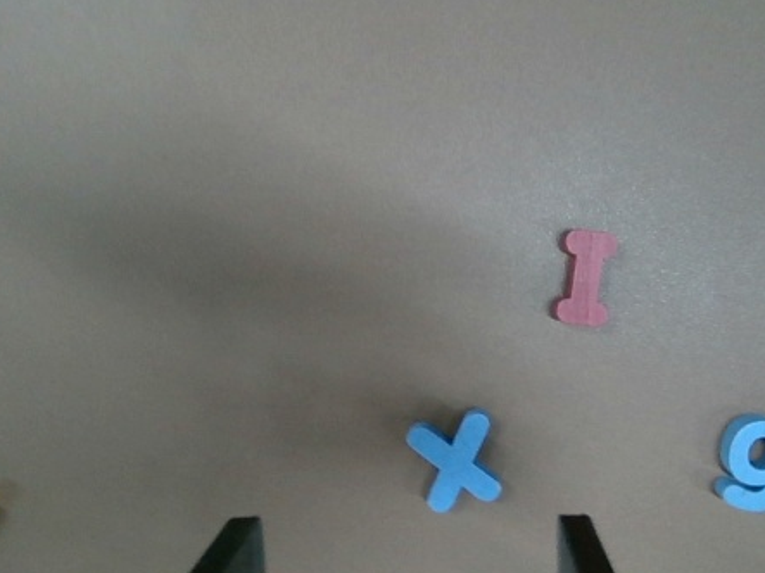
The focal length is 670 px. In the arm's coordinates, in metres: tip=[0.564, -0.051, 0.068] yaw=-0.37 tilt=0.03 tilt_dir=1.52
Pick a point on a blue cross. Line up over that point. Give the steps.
Blue cross: pixel (453, 458)
Going straight down, the gripper lands at: (422, 454)
Gap right in the picture ≈ 0.010 m
Gap up in the picture ≈ -0.001 m
Picture right, in the arm's axes = (cos(yaw), sin(yaw)) = (cos(-0.37), sin(-0.37)) = (0.932, -0.362)
Picture up, in the arm's axes = (-sin(yaw), cos(yaw)) = (0.362, 0.932)
Move = gap right × picture right + gap up × picture up = 0.010 × (0.932, -0.362) + (-0.001) × (0.362, 0.932) = (0.009, -0.005) m
New position = tip + move = (0.564, -0.051) + (0.009, -0.005) = (0.573, -0.056) m
Distance to move = √(0.009² + (-0.005)²) = 0.010 m
Lined up already (within 0.02 m)? 0.010 < 0.02, so yes
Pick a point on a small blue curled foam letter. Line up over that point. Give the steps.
Small blue curled foam letter: pixel (758, 482)
Going straight down, the gripper lands at: (422, 454)
Gap right in the picture ≈ 0.115 m
Gap up in the picture ≈ -0.011 m
Picture right, in the arm's axes = (cos(yaw), sin(yaw)) = (cos(-0.37), sin(-0.37)) = (0.932, -0.362)
Picture up, in the arm's axes = (-sin(yaw), cos(yaw)) = (0.362, 0.932)
Move = gap right × picture right + gap up × picture up = 0.115 × (0.932, -0.362) + (-0.011) × (0.362, 0.932) = (0.103, -0.052) m
New position = tip + move = (0.564, -0.051) + (0.103, -0.052) = (0.667, -0.103) m
Distance to move = √(0.103² + (-0.052)²) = 0.115 m
Lined up already (within 0.02 m)? 0.115 ≥ 0.02, so no
